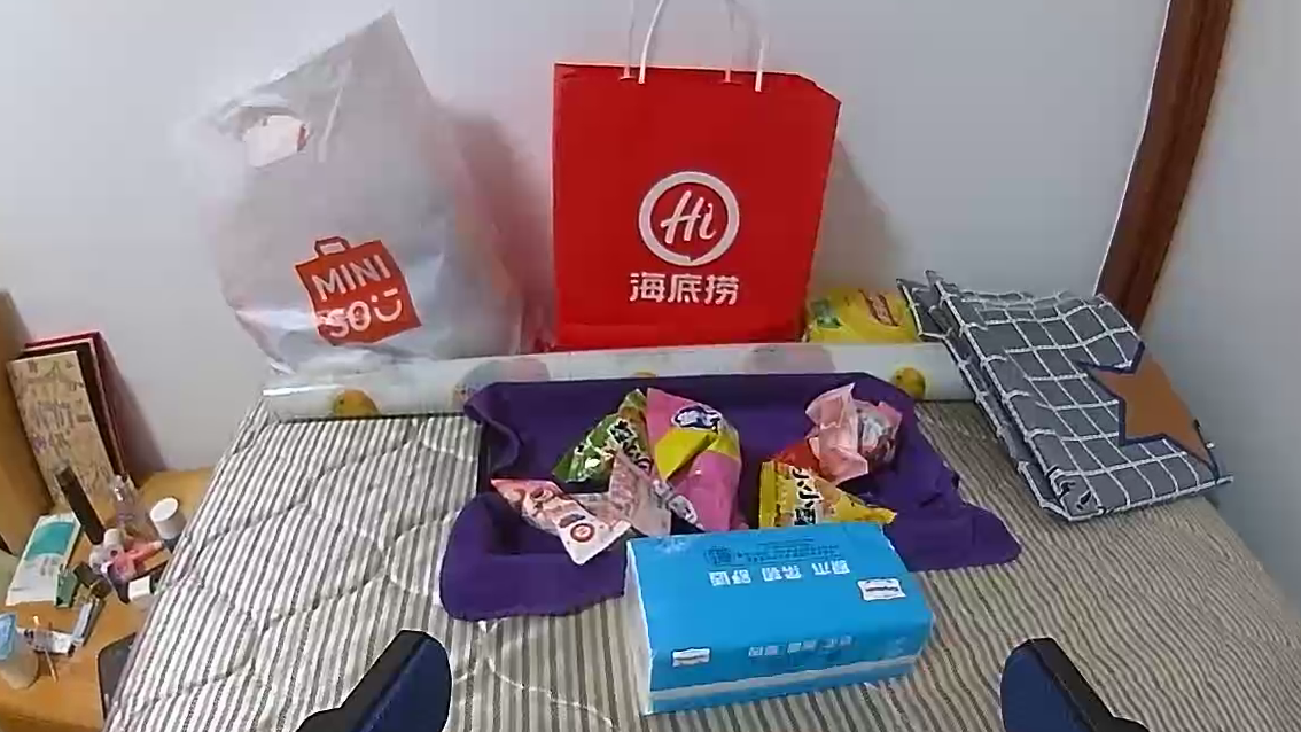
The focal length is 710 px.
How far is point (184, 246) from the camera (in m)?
0.562
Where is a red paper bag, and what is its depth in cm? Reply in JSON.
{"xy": [691, 215], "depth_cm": 57.3}
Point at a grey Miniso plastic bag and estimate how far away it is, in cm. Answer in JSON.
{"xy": [335, 226], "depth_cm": 46.5}
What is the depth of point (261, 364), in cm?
66.9
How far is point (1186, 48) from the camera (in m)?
0.596
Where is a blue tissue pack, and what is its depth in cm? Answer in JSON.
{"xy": [777, 617], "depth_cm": 35.3}
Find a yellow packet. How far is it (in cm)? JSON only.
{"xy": [863, 318], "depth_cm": 70.8}
